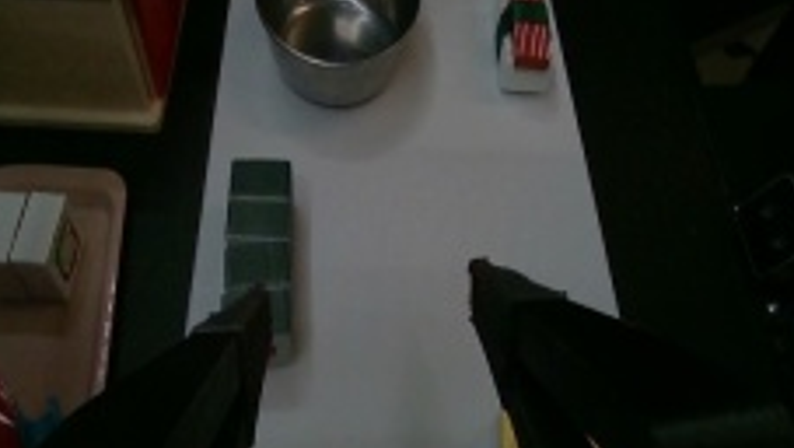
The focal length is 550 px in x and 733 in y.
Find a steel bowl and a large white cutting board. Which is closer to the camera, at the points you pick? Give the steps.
Steel bowl: pixel (337, 1), depth ≈ 44.6 cm
Large white cutting board: pixel (386, 379), depth ≈ 32.4 cm
Comparison: 32.4 < 44.6
Answer: large white cutting board
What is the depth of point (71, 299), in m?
0.334
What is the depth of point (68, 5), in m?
0.331
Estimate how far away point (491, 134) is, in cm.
40.4
